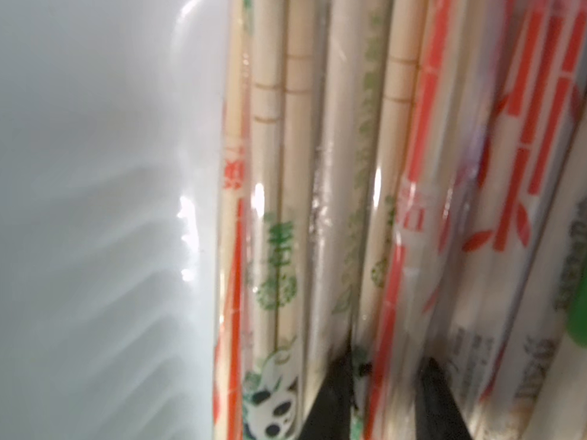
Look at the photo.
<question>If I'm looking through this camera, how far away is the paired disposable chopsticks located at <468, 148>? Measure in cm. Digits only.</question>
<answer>6.5</answer>
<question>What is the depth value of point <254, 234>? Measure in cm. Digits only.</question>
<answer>7.8</answer>
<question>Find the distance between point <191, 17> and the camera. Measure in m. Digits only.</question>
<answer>0.084</answer>
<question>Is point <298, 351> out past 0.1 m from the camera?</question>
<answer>Nope</answer>
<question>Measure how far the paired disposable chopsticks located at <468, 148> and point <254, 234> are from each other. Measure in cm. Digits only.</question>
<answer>4.2</answer>
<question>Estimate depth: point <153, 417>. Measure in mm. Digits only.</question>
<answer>132</answer>
